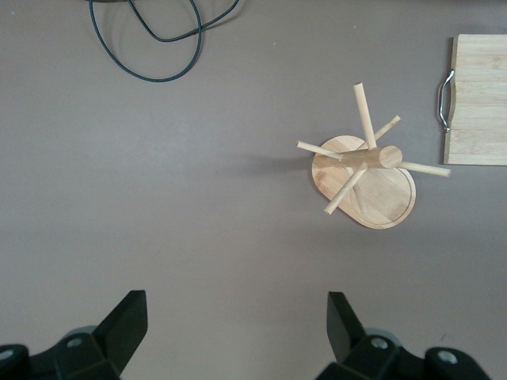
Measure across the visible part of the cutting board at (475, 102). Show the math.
True size ~ 23.7 cm
Edge pixels: (475, 35), (475, 164)
Apparent size = 164 - 35 = 129 px
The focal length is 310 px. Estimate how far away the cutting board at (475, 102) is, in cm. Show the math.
Depth = focal length * true size / apparent size = 310 * 23.7 / 129 = 57.0 cm
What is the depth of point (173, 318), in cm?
65.1
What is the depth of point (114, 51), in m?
0.604
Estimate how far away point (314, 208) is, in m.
0.618
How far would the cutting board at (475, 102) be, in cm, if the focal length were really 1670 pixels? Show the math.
Depth = focal length * true size / apparent size = 1670 * 23.7 / 129 = 306.8 cm
